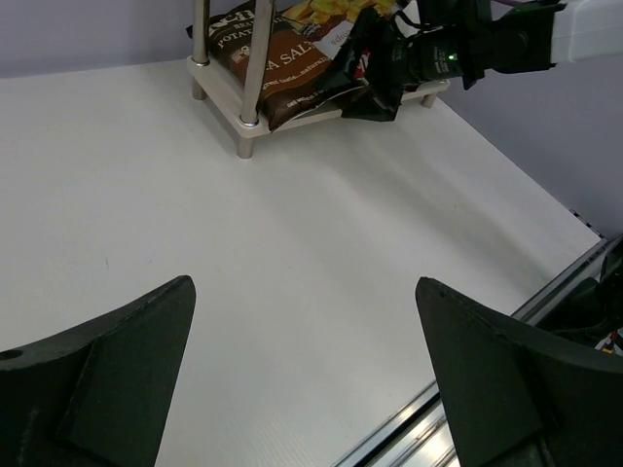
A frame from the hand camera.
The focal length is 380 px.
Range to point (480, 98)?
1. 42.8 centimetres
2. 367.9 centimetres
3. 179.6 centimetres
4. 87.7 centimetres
4. 87.7 centimetres
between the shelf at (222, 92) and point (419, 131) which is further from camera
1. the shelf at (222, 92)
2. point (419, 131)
2. point (419, 131)
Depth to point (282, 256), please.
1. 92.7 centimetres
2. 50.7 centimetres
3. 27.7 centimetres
2. 50.7 centimetres
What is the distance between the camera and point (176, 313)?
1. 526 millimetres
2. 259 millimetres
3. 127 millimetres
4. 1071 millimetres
3. 127 millimetres
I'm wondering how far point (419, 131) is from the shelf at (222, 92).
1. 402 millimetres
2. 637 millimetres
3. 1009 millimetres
1. 402 millimetres
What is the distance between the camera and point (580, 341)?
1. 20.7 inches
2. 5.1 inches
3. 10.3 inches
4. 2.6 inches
1. 20.7 inches
